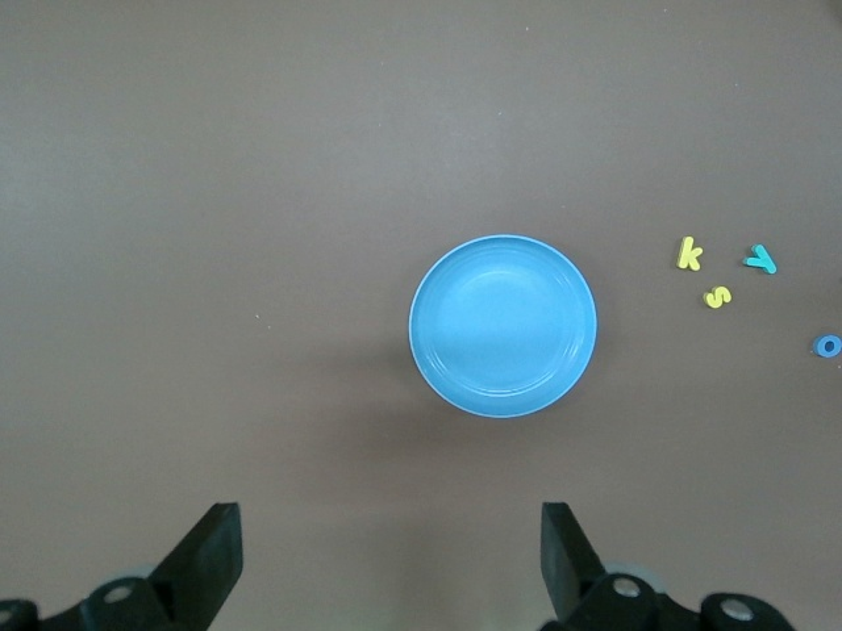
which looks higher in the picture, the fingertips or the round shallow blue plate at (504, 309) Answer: The round shallow blue plate at (504, 309) is higher in the picture.
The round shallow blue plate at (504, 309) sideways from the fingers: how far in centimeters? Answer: Probably 9.5 cm to the right.
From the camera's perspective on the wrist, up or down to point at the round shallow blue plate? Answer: Up in the wrist-cam view.
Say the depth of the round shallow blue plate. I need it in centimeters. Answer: It's about 55.2 cm away.
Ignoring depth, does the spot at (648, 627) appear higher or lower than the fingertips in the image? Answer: The spot at (648, 627) is lower in the image.
